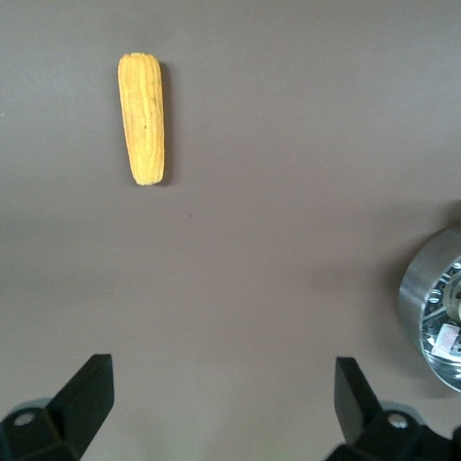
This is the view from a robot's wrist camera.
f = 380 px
How far is the corn at x=138, y=69 from me, looking through this camera?
(A) 68.9cm
(B) 43.9cm
B
Which direction and how far sideways to align the fingertips with the corn at x=138, y=69?
(A) left by 12.0cm
(B) right by 12.0cm
A
